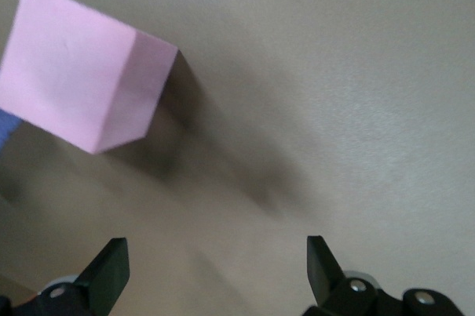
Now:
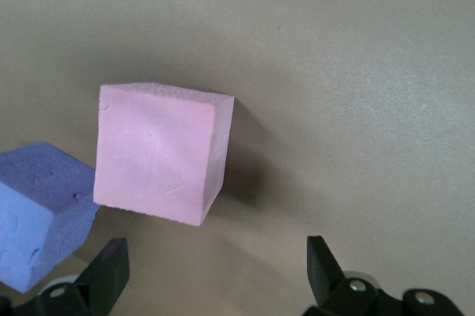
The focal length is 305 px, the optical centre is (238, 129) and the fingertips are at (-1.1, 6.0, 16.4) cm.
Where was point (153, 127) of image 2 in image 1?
[70, 38]
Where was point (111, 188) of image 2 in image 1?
[12, 92]
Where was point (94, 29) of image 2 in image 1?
out of view
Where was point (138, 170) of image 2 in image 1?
[44, 80]
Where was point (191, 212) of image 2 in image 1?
[87, 138]
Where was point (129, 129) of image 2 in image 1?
[46, 34]
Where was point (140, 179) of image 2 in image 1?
[43, 90]
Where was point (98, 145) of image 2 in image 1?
[9, 42]
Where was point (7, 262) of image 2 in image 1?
out of view
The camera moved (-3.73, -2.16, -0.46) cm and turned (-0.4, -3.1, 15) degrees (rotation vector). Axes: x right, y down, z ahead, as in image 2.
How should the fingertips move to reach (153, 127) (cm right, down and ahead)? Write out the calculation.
Same point in image 1: (70, 38)
Lens distortion: small
With the camera's turn undone = (70, 38) rotated by (0.4, 3.1, -15) degrees = (73, 82)
Parallax in x = 73 - 153 = -80 px
Pixels from centre = 73 - 238 = -165 px
Depth = (focal length × move right - pixels from centre × move ahead) / parallax = (305 × (-3.73) - (-165) × (-0.46)) / (-80) = (-1137.65 - 75.9) / (-80) = -1213.55 / (-80) = 15.2 cm
Right of the camera = (x - centre x) × depth / focal length = (153 - 238) × 15.2 / 305 = -4.2 cm
Down from the camera = (y - centre y) × depth / focal length = (127 - 129) × 15.2 / 305 = -0.1 cm
From the fingertips = (right, down, depth) - fingertips = (-4.2, -0.1, 15.2) - (-1.1, 6.0, 16.4) = (-3.1, -6.1, -1.2) cm
Between the fingers? no
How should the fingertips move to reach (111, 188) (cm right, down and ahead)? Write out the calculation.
Same point in image 1: (12, 92)
Lens distortion: small
With the camera's turn undone = (12, 92) rotated by (0.4, 3.1, -15) degrees = (34, 147)
Parallax in x = 34 - 111 = -77 px
Pixels from centre = 34 - 238 = -204 px
Depth = (focal length × move right - pixels from centre × move ahead) / parallax = (305 × (-3.73) - (-204) × (-0.46)) / (-77) = (-1137.65 - 93.84) / (-77) = -1231.49 / (-77) = 16.0 cm
Right of the camera = (x - centre x) × depth / focal length = (111 - 238) × 16.0 / 305 = -6.7 cm
Down from the camera = (y - centre y) × depth / focal length = (188 - 129) × 16.0 / 305 = 3.1 cm
From the fingertips = (right, down, depth) - fingertips = (-6.7, 3.1, 16.0) - (-1.1, 6.0, 16.4) = (-5.6, -2.9, -0.4) cm
Between the fingers? no
